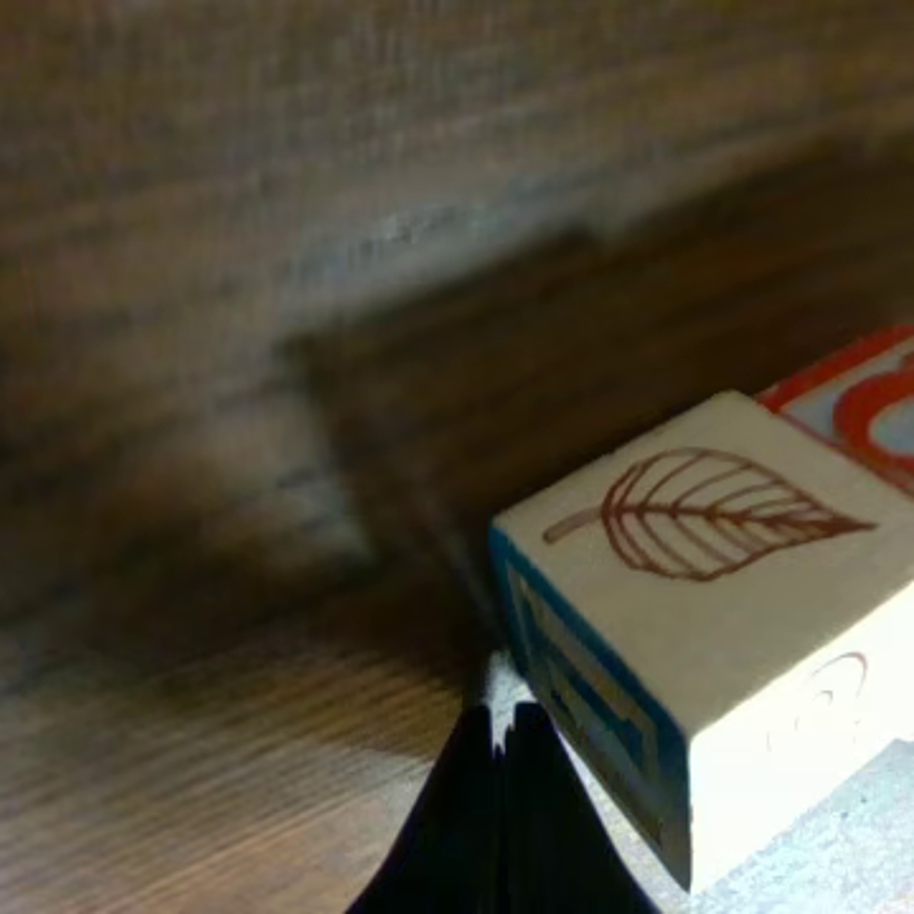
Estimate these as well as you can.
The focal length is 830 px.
> Would the square-set tan block near <729, 572> make it through a 0.7 inches-wide passage?
Nope.
